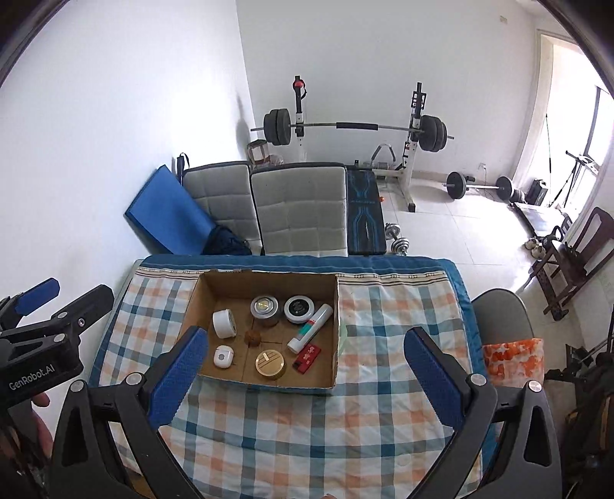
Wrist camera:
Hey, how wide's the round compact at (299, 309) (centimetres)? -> 7.1
